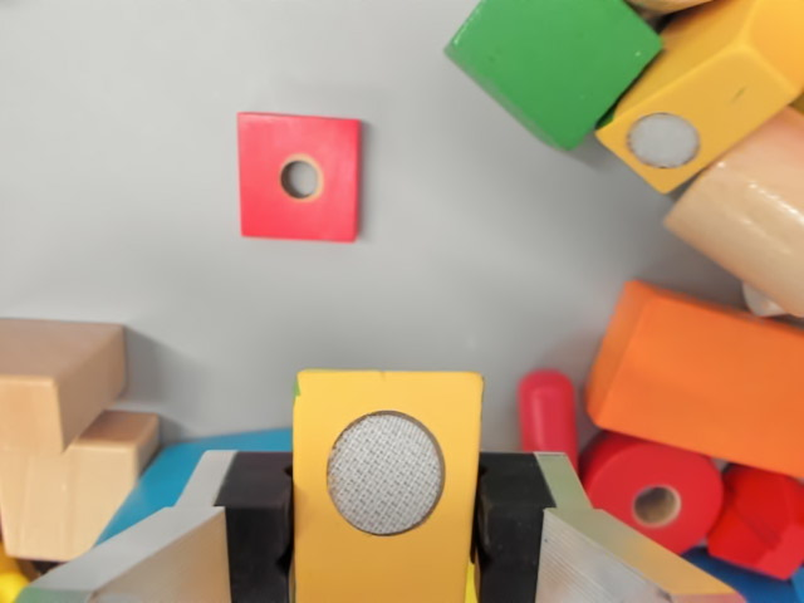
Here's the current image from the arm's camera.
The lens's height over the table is 19.8 centimeters.
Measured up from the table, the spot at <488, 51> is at 3.3 centimeters.
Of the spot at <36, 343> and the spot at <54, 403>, the spot at <36, 343> is lower.
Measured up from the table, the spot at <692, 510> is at 1.6 centimeters.
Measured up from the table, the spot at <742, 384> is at 2.1 centimeters.
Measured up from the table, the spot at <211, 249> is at 0.0 centimeters.
